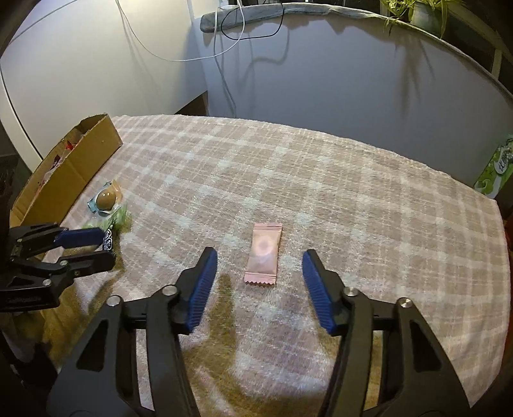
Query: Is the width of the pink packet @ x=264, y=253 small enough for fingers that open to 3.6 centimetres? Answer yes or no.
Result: Yes.
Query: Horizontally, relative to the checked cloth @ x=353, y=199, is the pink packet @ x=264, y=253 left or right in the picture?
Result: Left.
